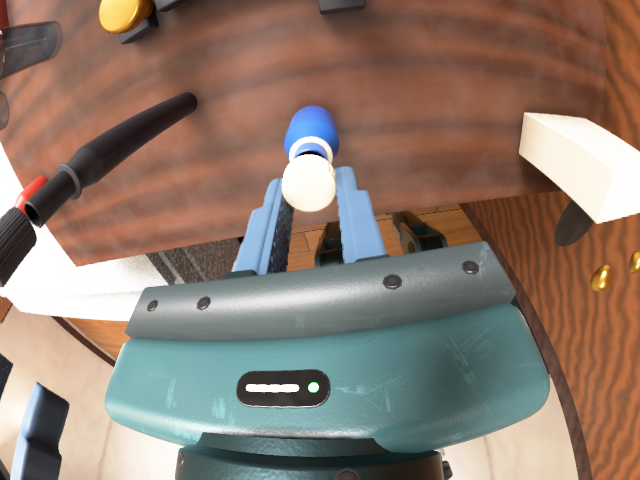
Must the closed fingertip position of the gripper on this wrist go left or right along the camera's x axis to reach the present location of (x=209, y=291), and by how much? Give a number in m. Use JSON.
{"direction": "left", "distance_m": 0.028}

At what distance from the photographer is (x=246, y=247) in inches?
4.00

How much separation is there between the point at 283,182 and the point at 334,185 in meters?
0.025

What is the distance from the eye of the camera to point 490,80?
0.177 meters

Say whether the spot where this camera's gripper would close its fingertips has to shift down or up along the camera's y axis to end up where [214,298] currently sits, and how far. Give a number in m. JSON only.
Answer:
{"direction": "down", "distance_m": 0.047}

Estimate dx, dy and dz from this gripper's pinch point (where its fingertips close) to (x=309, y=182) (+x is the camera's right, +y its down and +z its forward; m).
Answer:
(-0.001, 0.002, -0.024)

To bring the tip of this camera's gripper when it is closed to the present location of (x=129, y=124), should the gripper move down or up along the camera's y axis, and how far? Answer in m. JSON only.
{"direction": "up", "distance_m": 0.039}

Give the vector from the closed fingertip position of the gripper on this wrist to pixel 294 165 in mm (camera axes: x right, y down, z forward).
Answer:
(-9, -6, -25)

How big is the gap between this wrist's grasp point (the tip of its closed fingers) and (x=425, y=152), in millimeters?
146

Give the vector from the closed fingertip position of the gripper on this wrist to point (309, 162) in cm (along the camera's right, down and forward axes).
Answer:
(-0.1, -0.6, -2.8)

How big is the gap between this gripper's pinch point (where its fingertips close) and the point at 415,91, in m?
0.140

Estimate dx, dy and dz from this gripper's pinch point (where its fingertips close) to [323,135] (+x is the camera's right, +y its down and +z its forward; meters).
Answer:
(0.006, -0.038, 0.013)

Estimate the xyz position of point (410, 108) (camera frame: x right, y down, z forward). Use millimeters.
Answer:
(81, -118, 205)

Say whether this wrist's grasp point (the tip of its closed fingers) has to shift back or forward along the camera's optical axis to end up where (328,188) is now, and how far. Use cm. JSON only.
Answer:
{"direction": "back", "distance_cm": 2.1}

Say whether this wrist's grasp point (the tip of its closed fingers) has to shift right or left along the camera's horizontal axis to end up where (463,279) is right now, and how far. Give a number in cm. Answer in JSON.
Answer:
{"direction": "right", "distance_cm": 3.8}

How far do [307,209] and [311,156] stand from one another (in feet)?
0.091

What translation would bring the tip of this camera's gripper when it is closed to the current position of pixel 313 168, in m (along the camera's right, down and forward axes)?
(0.001, -0.003, -0.029)

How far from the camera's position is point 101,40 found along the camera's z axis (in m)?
0.136

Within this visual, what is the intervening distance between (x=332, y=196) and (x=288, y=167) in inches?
1.05

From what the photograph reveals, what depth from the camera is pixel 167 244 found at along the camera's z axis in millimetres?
310
